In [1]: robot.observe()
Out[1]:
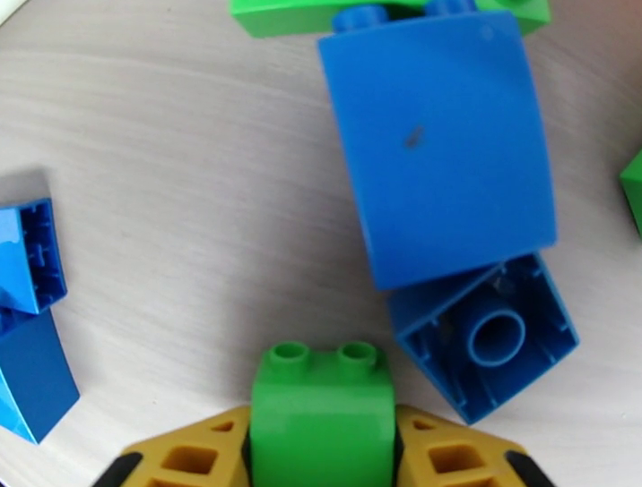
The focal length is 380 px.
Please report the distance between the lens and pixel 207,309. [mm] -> Pixel 207,309 sits about 92 mm away.
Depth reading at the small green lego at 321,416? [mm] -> About 71 mm.
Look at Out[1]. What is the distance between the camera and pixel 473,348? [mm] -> Pixel 473,348 sits about 67 mm away.
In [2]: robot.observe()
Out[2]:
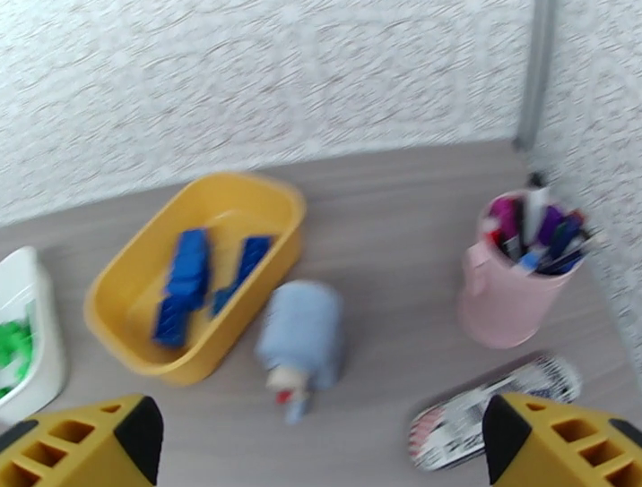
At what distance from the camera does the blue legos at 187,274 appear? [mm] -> Around 377 mm.
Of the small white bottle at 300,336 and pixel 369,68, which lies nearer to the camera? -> The small white bottle at 300,336, by the look of it.
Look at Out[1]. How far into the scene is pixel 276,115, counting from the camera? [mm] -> 79 mm, roughly.
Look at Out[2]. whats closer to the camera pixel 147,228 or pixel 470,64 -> Should be pixel 147,228.
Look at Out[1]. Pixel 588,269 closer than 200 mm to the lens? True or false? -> True
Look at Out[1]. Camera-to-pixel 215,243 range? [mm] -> It's about 88 mm away.
